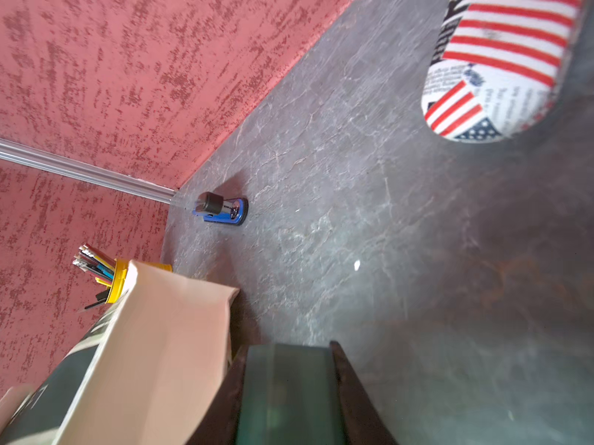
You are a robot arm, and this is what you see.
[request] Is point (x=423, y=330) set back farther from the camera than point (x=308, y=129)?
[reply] no
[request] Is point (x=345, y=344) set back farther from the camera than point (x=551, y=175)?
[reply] yes
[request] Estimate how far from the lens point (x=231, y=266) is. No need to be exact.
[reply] 372 millimeters
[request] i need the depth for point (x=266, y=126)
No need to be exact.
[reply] 382 millimeters
